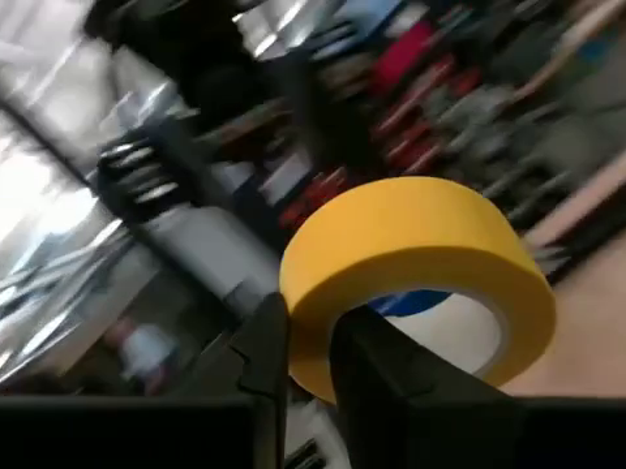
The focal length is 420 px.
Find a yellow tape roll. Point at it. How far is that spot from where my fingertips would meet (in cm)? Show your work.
Where the fingertips would meet: pixel (306, 309), depth ≈ 10.9 cm
Yellow tape roll: pixel (410, 233), depth ≈ 8.4 cm
Forward = object depth - fingertip depth = 8.4 - 10.9 = -2.5 cm
Right of the fingertips ≈ 1.8 cm
Down from the fingertips ≈ -1.9 cm
Straight-line distance = √(forward² + right² + down²) = √((-2.5)² + 1.8² + (-1.9)²) = 3.6 cm
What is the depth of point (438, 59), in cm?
208.6
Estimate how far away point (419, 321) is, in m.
0.130
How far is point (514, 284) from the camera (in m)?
0.087
